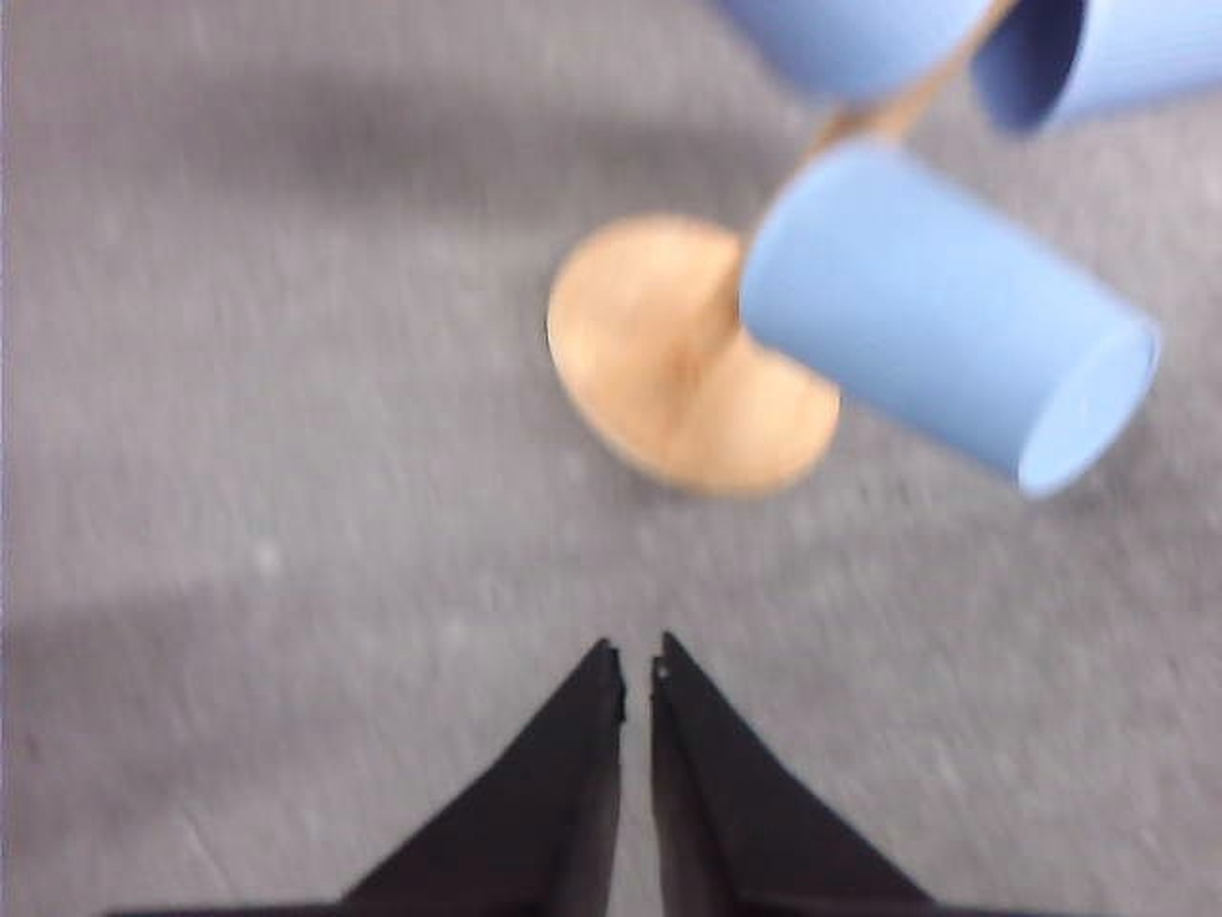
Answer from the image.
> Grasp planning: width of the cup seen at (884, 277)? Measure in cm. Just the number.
6.8
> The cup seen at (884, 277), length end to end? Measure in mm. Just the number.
126
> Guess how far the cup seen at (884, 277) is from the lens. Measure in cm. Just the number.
25.9
